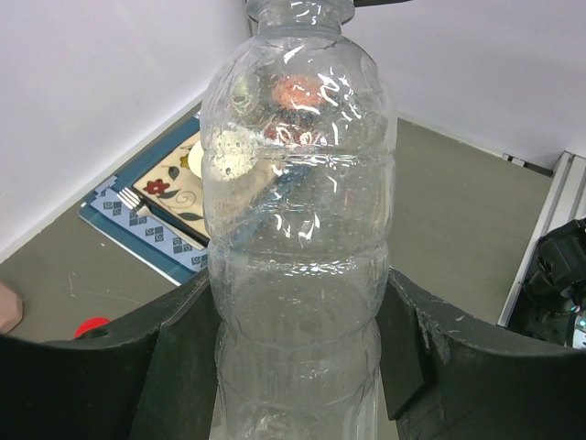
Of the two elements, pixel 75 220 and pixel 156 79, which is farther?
pixel 156 79

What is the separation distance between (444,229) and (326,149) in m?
0.56

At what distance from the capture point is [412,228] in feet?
1.95

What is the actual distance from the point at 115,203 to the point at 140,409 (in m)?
0.65

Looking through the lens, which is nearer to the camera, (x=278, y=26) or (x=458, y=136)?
(x=278, y=26)

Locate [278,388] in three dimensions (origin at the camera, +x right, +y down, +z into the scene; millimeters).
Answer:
(-5, 45, 95)

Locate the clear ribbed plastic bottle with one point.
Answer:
(293, 183)

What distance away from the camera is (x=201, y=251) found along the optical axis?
0.58 m

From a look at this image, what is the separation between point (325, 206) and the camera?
87mm

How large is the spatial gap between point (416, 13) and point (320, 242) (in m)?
0.69

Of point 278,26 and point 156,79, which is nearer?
point 278,26

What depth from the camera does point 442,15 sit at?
610mm

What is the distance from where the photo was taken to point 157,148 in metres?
0.72

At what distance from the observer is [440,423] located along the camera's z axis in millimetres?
74

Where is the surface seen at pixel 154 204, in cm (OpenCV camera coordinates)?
(-25.1, -2.8, 62.4)

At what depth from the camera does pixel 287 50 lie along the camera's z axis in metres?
0.09

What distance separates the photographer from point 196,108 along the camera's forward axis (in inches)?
31.58

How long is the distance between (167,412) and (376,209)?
0.07 metres
